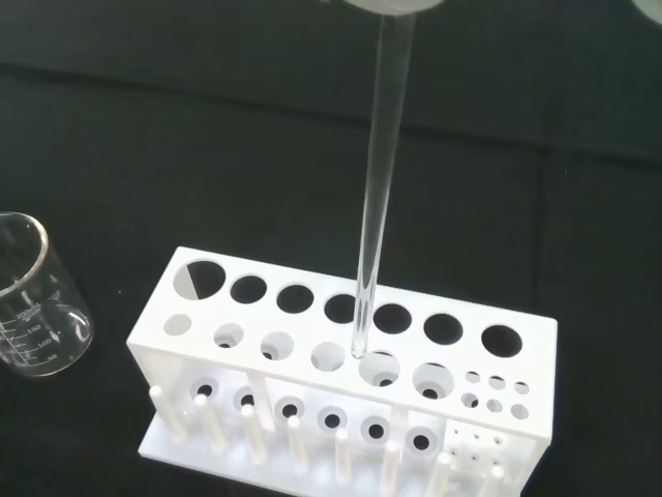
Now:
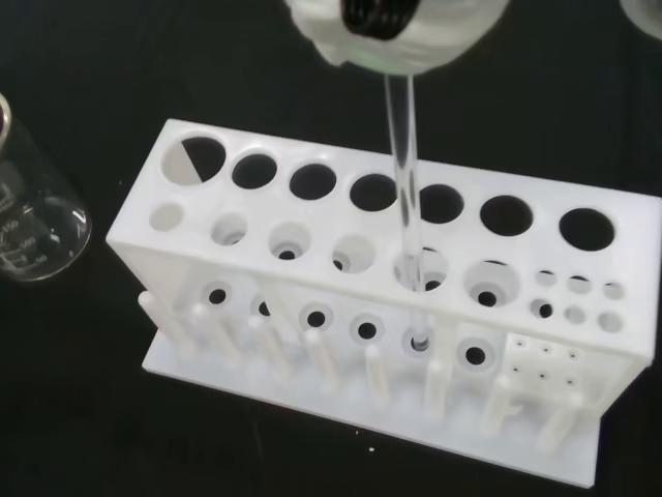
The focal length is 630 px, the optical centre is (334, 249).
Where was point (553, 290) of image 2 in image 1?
[478, 386]
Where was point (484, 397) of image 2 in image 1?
[428, 476]
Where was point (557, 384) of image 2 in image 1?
[485, 465]
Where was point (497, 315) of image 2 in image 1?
[437, 405]
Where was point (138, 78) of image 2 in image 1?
[136, 201]
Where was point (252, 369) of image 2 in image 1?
[235, 454]
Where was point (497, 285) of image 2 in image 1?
[437, 383]
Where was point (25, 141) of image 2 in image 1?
[55, 259]
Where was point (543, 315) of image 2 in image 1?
[471, 405]
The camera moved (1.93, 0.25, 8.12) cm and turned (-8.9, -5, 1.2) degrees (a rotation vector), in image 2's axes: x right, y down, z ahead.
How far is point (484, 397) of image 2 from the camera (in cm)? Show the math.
Same point in image 1: (428, 476)
Lens distortion: small
With the camera's turn undone = (428, 476) rotated by (8.9, 5, -1.2) degrees = (484, 371)
Disparity in y = 371 − 397 = -26 px
Pixels from centre = 371 − 249 = 122 px
Depth = (focal length × move down − pixels from centre × move ahead) ÷ disparity = (630 × 0.25 − 122 × 8.12) ÷ (-26) = (157.5 − 990.64) ÷ (-26) = -833.14 ÷ (-26) = 32.0 cm
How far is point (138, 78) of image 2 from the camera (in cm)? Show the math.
Same point in image 1: (136, 201)
Lens distortion: small
With the camera's turn undone = (136, 201) rotated by (8.9, 5, -1.2) degrees = (189, 107)
Disparity in x = 189 − 138 = 51 px
Pixels from centre = 189 − 334 = -145 px
Depth = (focal length × move right − pixels from centre × move ahead) ÷ disparity = (630 × 1.93 − (-145) × 8.12) ÷ 51 = (1215.9 − (-1177.4)) ÷ 51 = 2393.3 ÷ 51 = 46.9 cm
